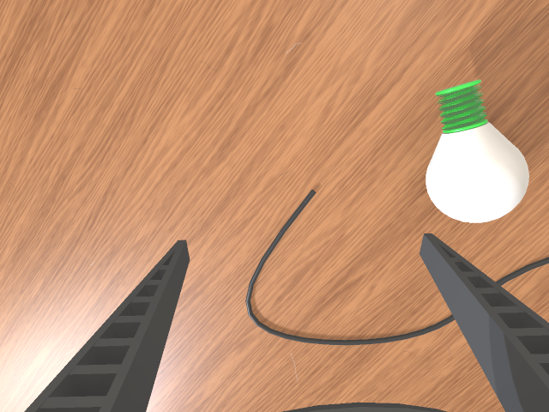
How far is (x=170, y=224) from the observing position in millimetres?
287

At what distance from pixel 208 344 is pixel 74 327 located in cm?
13.1

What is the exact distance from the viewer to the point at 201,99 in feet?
0.849

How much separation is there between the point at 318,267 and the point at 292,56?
0.532 feet

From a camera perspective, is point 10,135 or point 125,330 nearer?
point 125,330

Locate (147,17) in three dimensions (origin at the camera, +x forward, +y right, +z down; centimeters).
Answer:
(24.9, -9.2, -13.6)

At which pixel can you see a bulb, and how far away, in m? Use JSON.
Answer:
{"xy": [473, 161], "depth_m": 0.198}

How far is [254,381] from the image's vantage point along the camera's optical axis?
12.47 inches

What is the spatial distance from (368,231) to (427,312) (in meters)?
0.085

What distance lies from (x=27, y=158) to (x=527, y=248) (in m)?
0.404

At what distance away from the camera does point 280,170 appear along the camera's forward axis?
0.869 ft

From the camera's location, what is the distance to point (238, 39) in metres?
0.245

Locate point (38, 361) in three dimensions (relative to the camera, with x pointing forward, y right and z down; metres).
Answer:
(0.342, -0.235, 0.155)

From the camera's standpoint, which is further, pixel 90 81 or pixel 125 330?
pixel 90 81

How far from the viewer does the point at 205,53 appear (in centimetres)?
25.0

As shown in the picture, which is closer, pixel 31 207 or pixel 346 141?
pixel 346 141

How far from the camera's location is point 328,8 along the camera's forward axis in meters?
0.233

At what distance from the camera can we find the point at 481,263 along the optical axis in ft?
0.867
